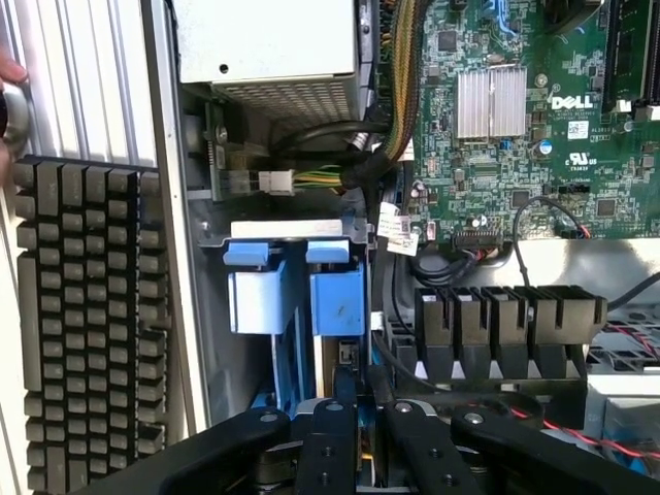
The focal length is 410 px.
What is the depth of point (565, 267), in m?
0.302
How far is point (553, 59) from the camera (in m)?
0.266
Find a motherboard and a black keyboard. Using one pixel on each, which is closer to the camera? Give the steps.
Motherboard: pixel (534, 108), depth ≈ 27.3 cm
Black keyboard: pixel (93, 263), depth ≈ 30.7 cm
Compare the depths: 27.3 < 30.7
Closer to the camera: motherboard
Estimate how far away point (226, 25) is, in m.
0.141
